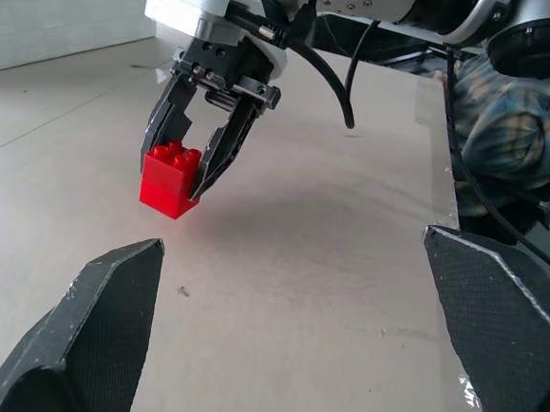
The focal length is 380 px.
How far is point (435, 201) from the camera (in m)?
0.34
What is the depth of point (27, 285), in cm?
22.0
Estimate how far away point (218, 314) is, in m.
0.22
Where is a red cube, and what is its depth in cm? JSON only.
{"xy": [171, 179], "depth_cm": 24.8}
